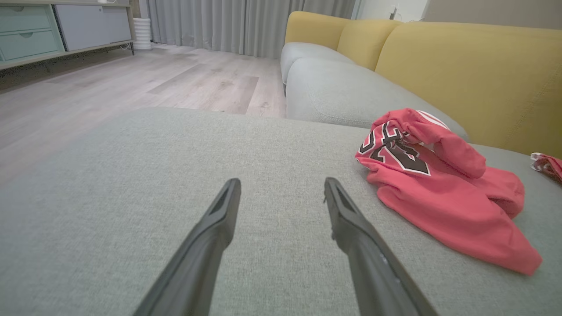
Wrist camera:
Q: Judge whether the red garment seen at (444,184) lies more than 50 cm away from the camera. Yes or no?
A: No.
